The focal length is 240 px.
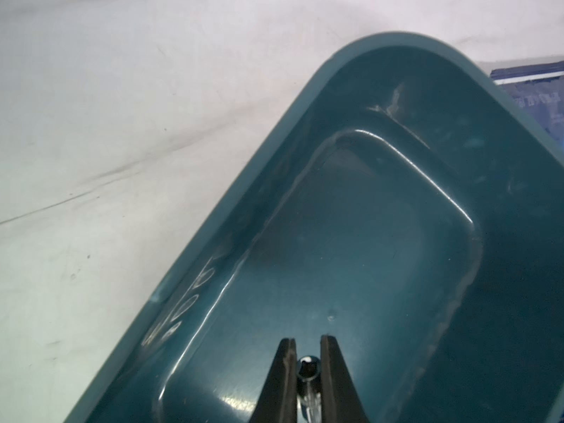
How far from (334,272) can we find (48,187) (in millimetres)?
166

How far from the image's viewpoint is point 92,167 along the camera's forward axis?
0.138 m

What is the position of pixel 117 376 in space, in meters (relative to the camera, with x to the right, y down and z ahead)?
(-0.055, 0.052, 0.084)

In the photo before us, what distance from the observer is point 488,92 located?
9.3 centimetres

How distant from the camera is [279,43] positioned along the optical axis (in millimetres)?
145

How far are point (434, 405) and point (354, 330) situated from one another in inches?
2.39

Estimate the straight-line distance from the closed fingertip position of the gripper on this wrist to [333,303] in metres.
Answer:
0.059

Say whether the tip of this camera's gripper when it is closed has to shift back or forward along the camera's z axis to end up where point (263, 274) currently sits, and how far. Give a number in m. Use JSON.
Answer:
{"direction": "forward", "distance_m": 0.049}

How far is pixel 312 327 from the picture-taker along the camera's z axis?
0.147 meters

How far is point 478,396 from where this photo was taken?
4.79 inches

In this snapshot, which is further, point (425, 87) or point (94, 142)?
point (94, 142)

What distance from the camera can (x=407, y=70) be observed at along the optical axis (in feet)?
0.335

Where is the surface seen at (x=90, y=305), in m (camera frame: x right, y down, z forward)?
(-0.105, 0.048, 0.138)

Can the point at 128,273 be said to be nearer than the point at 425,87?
No

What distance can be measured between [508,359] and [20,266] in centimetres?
26.5

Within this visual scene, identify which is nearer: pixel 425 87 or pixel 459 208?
pixel 425 87

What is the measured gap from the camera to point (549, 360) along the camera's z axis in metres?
0.106

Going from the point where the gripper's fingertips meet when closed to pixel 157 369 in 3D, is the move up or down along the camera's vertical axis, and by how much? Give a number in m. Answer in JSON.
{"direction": "down", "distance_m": 0.033}

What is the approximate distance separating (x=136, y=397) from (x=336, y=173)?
163mm

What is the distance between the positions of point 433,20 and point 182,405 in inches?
10.80

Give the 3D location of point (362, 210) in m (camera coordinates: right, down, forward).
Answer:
(0.053, -0.001, 0.150)

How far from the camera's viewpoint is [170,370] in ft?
0.459

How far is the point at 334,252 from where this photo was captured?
14.8cm

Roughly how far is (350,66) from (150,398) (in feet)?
0.611

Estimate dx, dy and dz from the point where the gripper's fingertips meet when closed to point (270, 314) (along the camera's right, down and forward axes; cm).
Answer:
(-1.3, 0.8, 5.0)
